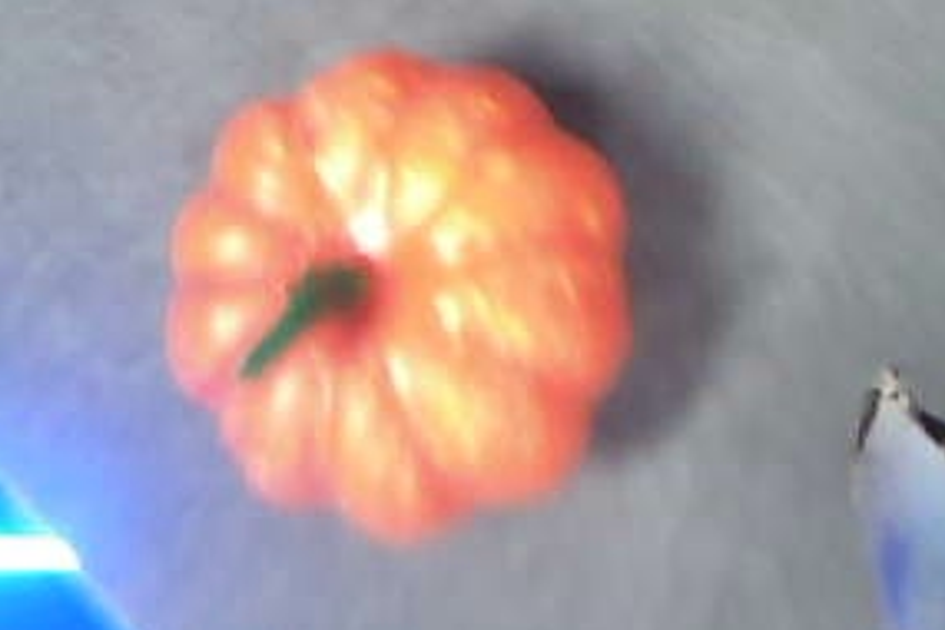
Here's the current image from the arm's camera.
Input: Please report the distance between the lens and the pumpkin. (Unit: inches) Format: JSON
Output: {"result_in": 9.9}
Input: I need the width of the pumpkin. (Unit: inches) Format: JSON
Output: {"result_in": 3.2}
